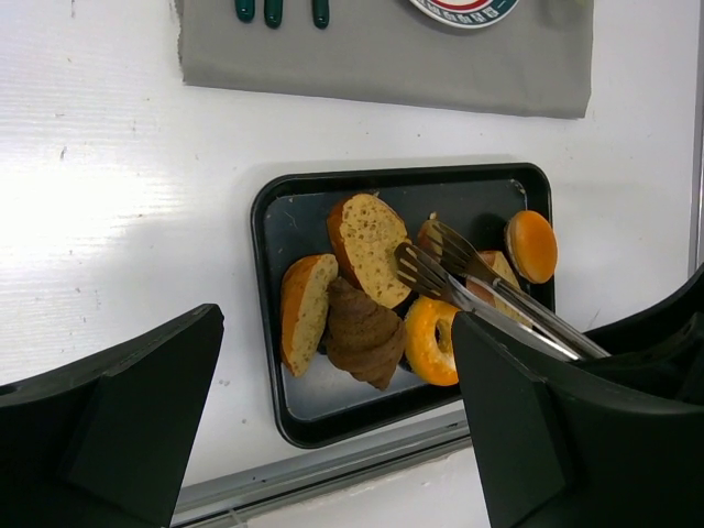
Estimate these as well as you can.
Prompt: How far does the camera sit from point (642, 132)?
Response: 589 mm

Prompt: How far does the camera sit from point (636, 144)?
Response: 585 mm

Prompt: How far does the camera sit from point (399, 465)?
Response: 450 mm

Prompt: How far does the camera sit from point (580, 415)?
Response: 69 mm

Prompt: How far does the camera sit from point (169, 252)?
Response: 338 mm

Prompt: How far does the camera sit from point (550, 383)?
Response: 83 mm

